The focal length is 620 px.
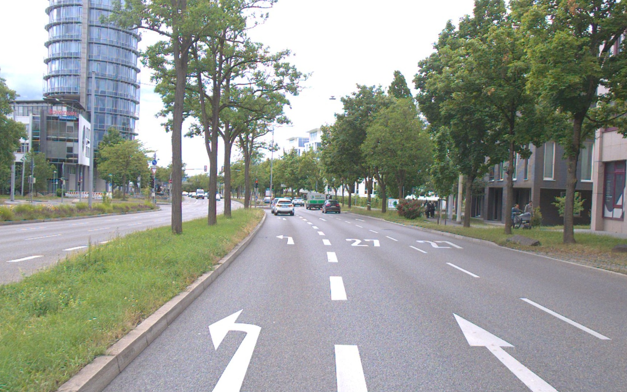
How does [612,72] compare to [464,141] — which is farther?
[464,141]

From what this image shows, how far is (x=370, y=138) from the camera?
166ft

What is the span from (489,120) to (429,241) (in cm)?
835

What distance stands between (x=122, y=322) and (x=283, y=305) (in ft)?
9.36

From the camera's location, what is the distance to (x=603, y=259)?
17.4m

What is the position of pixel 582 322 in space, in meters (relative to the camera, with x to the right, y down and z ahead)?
(3.44, 1.55, 7.90)

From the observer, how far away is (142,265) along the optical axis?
10.0 meters

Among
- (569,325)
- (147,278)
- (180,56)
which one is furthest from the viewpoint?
(180,56)

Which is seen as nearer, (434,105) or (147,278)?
(147,278)

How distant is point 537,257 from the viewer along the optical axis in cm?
1798

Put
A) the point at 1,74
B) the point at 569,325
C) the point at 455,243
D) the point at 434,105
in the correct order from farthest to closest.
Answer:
the point at 1,74 → the point at 434,105 → the point at 455,243 → the point at 569,325

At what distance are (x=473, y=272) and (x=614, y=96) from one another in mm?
11508

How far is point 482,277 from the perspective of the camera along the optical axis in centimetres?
1286

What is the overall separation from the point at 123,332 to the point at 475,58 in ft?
68.8

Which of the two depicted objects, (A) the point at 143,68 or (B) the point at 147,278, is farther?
(A) the point at 143,68

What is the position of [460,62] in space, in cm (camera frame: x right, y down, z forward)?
(644, -558, 2713)

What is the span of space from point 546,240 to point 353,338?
1791 cm

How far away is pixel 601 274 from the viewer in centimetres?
1393

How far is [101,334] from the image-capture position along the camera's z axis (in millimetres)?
5807

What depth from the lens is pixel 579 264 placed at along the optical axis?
15992 mm

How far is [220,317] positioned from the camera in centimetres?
779

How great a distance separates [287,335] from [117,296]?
205 cm

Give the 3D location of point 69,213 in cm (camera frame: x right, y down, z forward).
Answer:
(-1653, 110, 4183)
